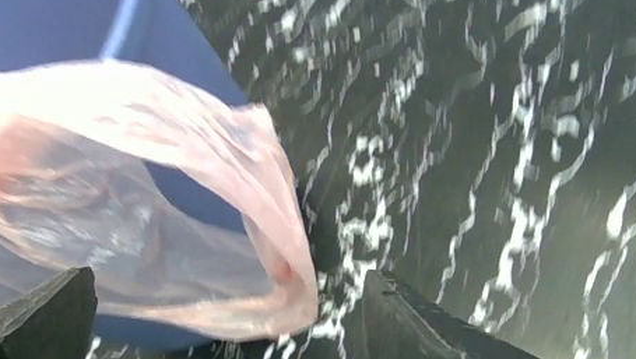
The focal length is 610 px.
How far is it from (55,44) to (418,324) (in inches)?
16.05

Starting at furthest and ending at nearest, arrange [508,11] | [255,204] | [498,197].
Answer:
[508,11]
[498,197]
[255,204]

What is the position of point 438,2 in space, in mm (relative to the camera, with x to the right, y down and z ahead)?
(104, -155, 553)

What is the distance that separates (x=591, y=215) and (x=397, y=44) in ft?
0.72

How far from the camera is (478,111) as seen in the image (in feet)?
1.61

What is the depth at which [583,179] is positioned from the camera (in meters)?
0.44

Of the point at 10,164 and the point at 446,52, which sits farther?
the point at 446,52

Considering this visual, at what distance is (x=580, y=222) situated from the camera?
42.5 cm

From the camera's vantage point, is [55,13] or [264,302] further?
[55,13]

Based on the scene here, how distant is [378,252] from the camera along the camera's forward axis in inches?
18.26

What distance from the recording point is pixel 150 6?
0.27 meters

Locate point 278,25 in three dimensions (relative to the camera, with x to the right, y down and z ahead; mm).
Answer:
(-41, -152, 611)

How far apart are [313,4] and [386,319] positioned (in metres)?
0.52

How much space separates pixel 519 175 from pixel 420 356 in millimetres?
379

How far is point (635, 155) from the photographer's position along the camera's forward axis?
433 millimetres

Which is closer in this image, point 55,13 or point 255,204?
point 255,204

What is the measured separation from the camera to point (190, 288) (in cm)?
25.0

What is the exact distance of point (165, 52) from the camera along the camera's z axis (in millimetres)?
283

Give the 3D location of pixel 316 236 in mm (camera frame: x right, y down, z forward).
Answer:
(-2, 46, 488)

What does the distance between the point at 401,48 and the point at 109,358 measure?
0.37 metres

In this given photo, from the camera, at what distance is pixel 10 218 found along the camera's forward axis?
0.709ft

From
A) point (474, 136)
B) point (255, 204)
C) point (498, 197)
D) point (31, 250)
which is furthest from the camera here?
point (474, 136)

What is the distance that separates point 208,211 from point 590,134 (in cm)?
30.6
